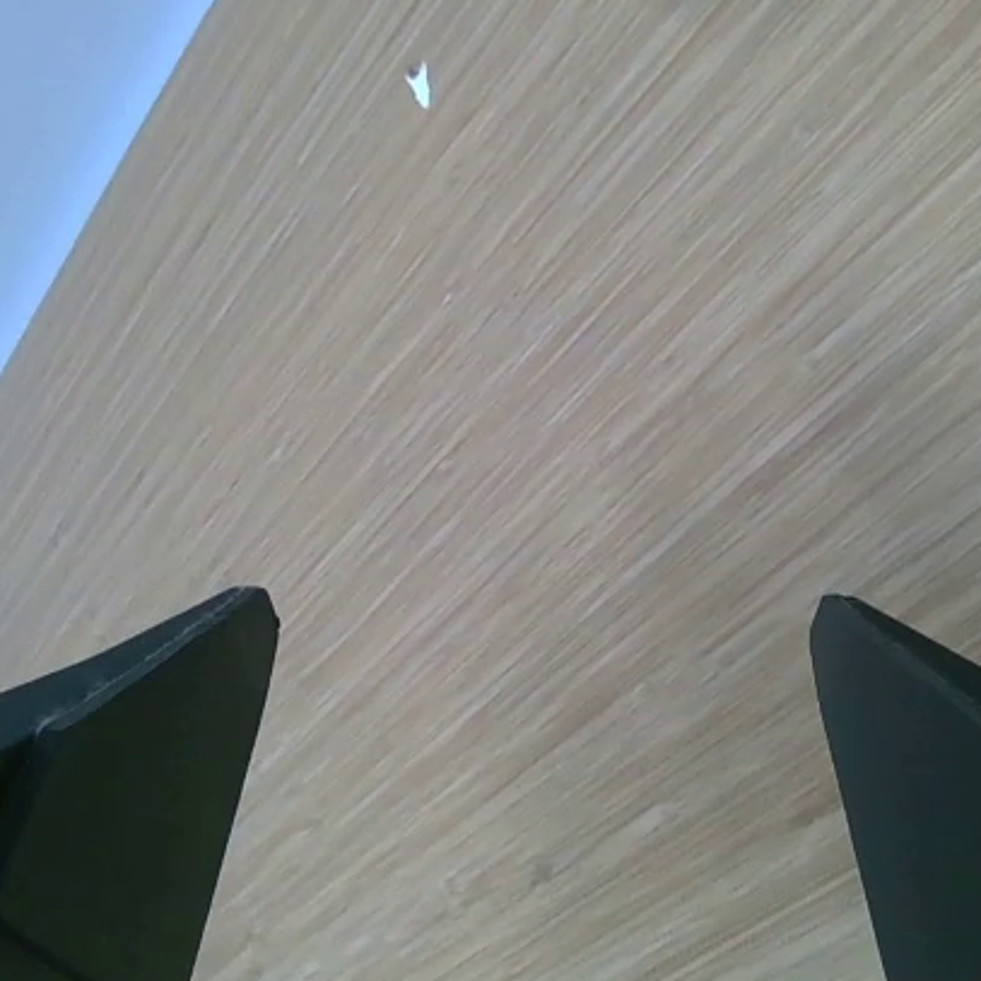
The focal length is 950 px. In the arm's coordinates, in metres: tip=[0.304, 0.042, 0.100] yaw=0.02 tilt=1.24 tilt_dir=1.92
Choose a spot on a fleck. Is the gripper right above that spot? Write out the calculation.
Fleck: at (418, 87)
Spot straight below the gripper: (807, 656)
Gap right in the picture ≈ -0.138 m
Gap up in the picture ≈ 0.213 m
Picture right, in the arm's axes = (cos(yaw), sin(yaw)) = (cos(0.02), sin(0.02)) = (1.000, 0.020)
Picture up, in the arm's axes = (-sin(yaw), cos(yaw)) = (-0.020, 1.000)
Move = gap right × picture right + gap up × picture up = -0.138 × (1.000, 0.020) + 0.213 × (-0.020, 1.000) = (-0.142, 0.210) m
New position = tip + move = (0.304, 0.042) + (-0.142, 0.210) = (0.162, 0.252) m
Distance to move = √((-0.142)² + 0.210²) = 0.254 m
Lined up (within 0.02 m)? 0.254 ≥ 0.02, so no
